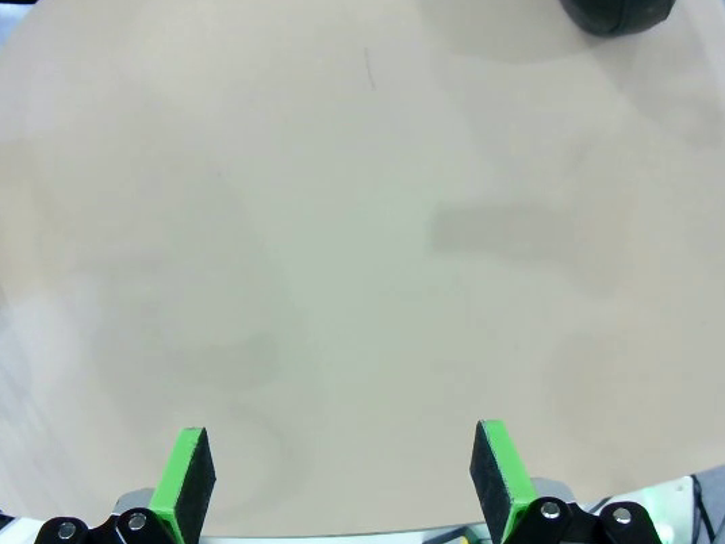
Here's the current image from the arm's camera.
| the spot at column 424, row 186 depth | 0.311 metres |
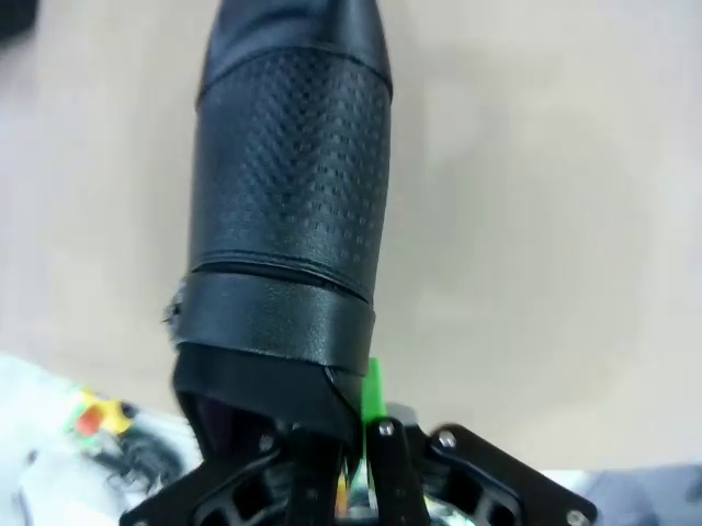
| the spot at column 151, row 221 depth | 0.273 metres |
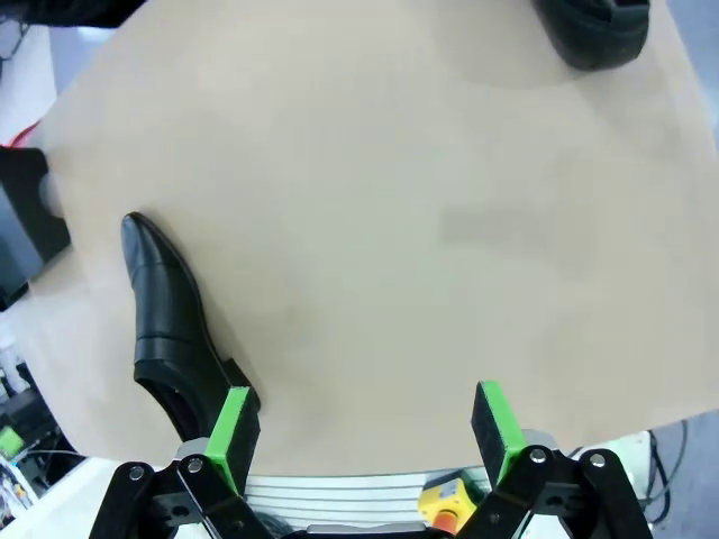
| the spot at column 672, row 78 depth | 0.216 metres |
